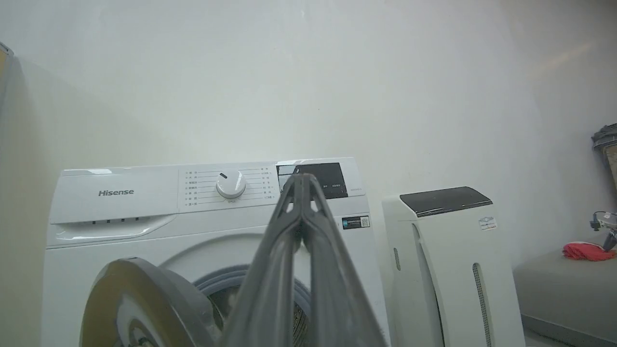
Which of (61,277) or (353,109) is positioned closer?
(61,277)

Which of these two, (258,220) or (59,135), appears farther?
(59,135)

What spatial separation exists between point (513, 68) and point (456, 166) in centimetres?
79.8

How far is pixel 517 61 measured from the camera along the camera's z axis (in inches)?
53.35

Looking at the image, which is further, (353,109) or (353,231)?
(353,109)

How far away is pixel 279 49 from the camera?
1076 mm

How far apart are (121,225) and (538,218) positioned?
5.739 feet

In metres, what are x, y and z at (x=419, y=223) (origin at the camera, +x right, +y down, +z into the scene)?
(0.364, 0.177, 0.744)

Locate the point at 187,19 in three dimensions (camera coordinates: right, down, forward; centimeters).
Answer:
(-52.1, -66.6, 102.4)

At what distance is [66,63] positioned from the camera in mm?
872

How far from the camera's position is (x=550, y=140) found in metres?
1.299

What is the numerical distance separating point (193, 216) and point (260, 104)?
677mm

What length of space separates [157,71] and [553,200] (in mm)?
2081

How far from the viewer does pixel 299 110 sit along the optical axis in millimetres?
1041

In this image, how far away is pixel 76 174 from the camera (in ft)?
1.382

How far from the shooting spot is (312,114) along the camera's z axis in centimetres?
104.9

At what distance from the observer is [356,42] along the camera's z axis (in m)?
1.160
